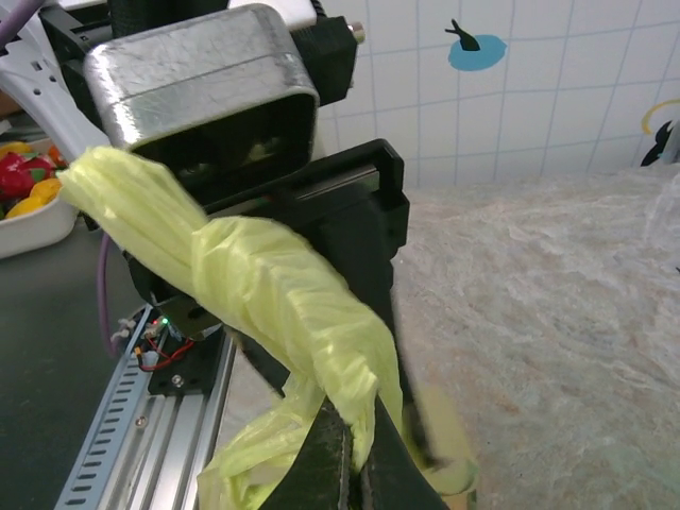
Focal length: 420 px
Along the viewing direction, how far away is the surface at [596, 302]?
47.3 centimeters

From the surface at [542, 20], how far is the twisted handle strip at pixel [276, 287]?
67.8 centimeters

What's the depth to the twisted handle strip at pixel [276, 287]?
8.8 centimeters

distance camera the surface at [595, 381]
39.8 centimeters

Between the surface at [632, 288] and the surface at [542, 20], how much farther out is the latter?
10.8 centimeters

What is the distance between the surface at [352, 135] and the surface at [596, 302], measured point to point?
43.6 centimeters

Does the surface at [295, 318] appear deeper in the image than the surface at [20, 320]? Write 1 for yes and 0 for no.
0

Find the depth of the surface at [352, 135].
69.5 centimeters

